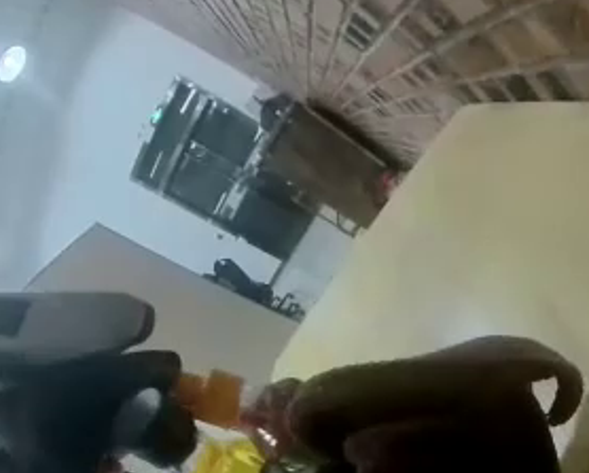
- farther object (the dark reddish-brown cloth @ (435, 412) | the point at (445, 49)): the point at (445, 49)
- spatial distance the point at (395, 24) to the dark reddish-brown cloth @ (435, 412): 469 mm
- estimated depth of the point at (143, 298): 1890 mm
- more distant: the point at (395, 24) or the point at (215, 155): the point at (215, 155)
